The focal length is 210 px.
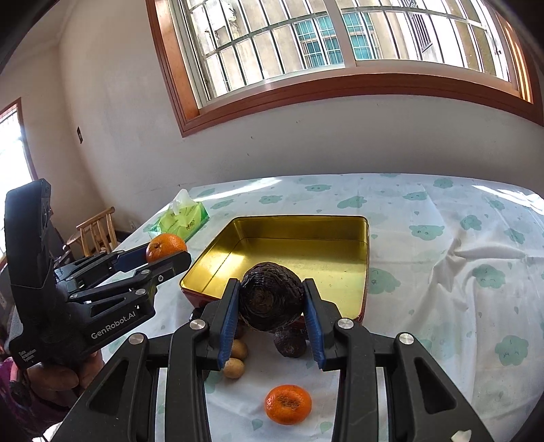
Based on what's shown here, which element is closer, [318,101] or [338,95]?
[338,95]

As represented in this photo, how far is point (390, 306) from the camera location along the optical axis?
0.686 ft

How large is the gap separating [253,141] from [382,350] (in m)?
0.787

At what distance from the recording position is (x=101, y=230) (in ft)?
3.309

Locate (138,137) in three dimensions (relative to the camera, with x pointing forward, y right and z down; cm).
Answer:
(100.8, -82.2, -58.5)

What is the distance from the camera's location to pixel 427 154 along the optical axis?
475 mm

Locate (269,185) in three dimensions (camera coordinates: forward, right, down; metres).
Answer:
(0.608, -0.005, -0.138)

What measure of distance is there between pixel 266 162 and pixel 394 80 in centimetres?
54.9

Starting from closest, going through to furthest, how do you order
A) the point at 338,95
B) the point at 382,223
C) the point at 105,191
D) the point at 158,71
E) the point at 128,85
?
the point at 382,223
the point at 338,95
the point at 158,71
the point at 128,85
the point at 105,191

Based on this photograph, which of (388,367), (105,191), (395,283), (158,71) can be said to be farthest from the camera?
(105,191)

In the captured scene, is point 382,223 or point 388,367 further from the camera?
point 382,223

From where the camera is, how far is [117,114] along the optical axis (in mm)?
969

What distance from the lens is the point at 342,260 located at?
0.971ft

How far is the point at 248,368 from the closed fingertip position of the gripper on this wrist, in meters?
0.134

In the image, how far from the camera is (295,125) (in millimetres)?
634

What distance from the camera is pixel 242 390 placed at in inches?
6.76

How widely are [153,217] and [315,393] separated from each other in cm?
71.9

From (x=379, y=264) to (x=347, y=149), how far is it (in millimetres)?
465

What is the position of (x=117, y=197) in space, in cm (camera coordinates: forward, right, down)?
(164.0, -152.0, -34.3)

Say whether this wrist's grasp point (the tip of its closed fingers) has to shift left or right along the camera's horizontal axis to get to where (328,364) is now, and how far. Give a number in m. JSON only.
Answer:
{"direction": "right", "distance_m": 0.020}

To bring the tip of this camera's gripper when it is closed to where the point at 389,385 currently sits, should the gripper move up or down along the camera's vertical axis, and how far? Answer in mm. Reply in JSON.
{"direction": "down", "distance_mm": 22}

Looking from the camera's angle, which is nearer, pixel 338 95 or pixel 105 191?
pixel 338 95

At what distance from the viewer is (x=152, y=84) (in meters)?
0.738

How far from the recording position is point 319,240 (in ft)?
1.130

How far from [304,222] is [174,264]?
0.746 ft

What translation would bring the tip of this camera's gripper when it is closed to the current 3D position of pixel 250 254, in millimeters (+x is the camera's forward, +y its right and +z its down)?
(233, -38, 3)

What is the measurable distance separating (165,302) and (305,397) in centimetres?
27.1
